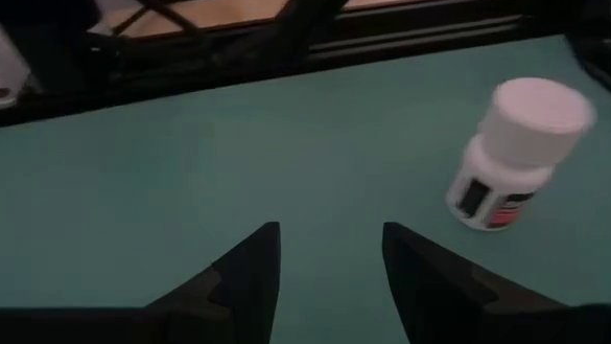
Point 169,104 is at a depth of 22.9 cm.
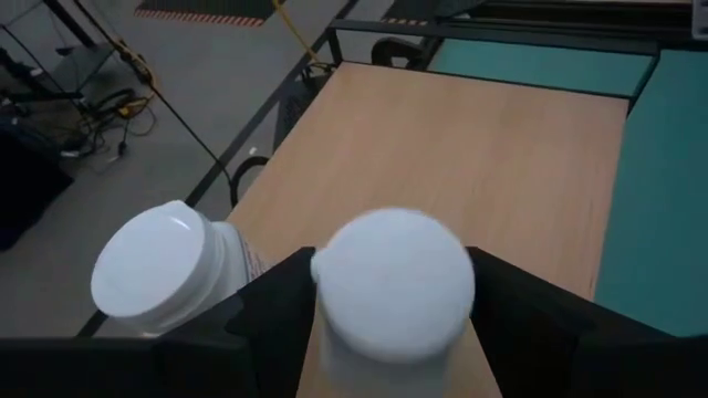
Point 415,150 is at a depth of 23.1 cm.
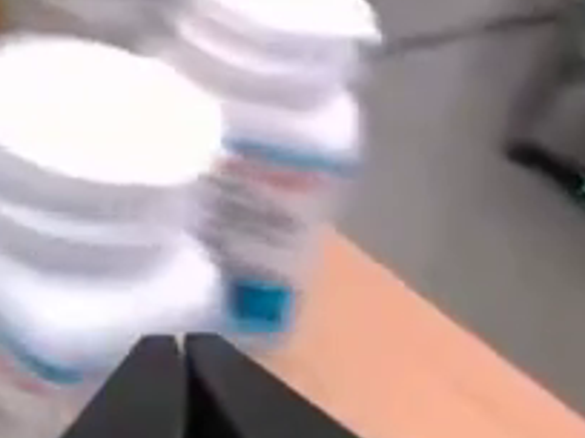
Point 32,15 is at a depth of 20.7 cm.
